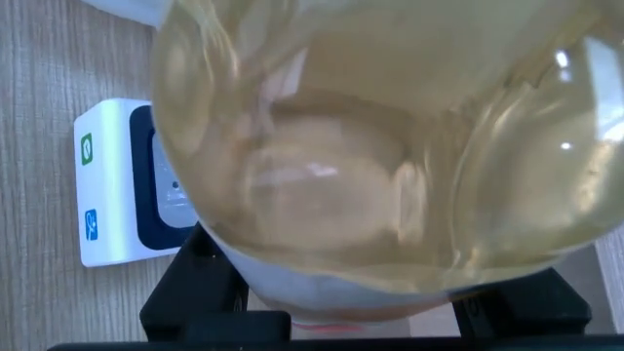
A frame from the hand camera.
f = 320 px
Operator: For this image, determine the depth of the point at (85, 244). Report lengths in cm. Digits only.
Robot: 19.7
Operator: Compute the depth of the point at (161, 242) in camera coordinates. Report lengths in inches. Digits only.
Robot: 8.4
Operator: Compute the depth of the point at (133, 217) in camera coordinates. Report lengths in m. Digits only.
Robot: 0.205
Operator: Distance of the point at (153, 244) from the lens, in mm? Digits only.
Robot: 210
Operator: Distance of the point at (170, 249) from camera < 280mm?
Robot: Yes.
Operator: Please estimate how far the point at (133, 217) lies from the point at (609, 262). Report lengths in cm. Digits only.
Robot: 29.0
